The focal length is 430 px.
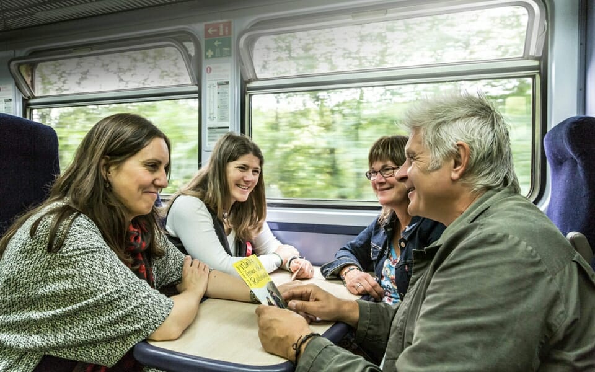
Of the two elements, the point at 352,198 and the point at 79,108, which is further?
the point at 79,108

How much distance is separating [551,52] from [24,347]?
286 centimetres

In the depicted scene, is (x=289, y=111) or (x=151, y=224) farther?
(x=289, y=111)

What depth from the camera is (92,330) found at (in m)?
1.20

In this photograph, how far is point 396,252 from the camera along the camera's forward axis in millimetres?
2105

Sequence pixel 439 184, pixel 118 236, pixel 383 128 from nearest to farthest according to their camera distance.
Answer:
pixel 439 184, pixel 118 236, pixel 383 128

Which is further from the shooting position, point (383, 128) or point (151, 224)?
point (383, 128)

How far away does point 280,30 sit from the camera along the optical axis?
118 inches

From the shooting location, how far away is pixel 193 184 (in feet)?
7.84

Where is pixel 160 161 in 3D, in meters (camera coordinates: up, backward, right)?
(0.09, -1.55, -0.50)

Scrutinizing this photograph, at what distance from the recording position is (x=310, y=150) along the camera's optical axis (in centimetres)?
306

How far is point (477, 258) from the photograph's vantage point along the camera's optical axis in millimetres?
851

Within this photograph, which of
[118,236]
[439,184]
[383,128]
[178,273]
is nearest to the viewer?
[439,184]

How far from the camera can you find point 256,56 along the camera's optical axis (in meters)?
3.14

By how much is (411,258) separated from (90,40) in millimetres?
3192

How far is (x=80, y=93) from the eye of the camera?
148 inches

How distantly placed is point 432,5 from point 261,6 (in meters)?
1.15

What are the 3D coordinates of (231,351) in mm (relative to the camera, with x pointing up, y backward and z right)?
(-461, -1188, -184)

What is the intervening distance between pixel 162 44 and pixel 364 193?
195cm

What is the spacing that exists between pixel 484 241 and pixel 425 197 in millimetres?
304

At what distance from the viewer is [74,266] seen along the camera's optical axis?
1.20 m

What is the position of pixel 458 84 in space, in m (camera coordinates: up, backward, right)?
(0.64, -2.67, 1.01)

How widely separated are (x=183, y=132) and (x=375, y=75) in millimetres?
1569
